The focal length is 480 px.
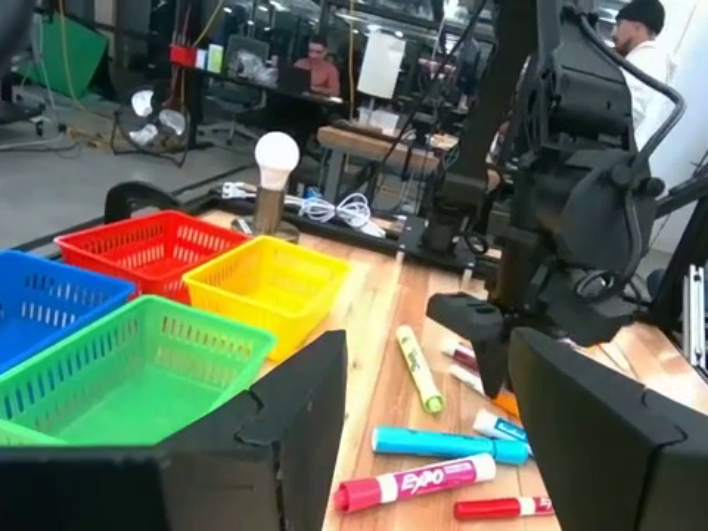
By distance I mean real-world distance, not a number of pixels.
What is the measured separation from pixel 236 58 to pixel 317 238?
3997 mm

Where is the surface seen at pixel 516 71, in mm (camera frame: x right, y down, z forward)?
(199, -237, 569)

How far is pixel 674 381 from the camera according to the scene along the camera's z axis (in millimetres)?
544

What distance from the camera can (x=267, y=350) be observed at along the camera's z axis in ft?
1.135

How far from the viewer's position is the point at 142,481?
0.119 ft

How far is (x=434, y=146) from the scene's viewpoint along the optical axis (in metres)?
2.040

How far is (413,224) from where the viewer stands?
844mm

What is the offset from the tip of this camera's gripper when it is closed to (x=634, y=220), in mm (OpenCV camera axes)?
(160, -49, 181)

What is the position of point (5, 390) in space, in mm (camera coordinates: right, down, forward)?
(-189, 68, 271)

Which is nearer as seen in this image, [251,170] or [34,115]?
[34,115]

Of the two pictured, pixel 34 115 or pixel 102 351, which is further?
pixel 34 115

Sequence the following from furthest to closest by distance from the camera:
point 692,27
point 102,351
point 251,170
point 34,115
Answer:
1. point 251,170
2. point 34,115
3. point 692,27
4. point 102,351

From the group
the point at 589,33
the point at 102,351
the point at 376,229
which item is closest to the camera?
the point at 102,351

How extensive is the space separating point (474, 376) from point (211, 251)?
0.321m

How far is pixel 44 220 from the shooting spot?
9.018 feet

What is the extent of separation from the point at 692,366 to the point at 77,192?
351.5 cm

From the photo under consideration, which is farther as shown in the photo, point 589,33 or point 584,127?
point 589,33

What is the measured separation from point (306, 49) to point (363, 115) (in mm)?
2221

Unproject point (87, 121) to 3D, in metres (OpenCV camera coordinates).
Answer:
(-2.507, -1.359, 4.691)

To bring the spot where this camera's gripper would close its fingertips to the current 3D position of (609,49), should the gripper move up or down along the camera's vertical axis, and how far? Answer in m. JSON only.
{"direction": "up", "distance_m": 0.199}

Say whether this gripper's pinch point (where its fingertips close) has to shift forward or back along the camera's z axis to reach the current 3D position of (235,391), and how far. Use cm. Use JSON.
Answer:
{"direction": "forward", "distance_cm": 19.2}

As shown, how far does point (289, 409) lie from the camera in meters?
0.068

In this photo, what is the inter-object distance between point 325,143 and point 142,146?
2.917m

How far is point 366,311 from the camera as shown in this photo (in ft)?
1.826

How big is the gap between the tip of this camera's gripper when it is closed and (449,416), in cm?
32.2

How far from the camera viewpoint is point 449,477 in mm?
320

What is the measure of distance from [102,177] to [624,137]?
3891 mm
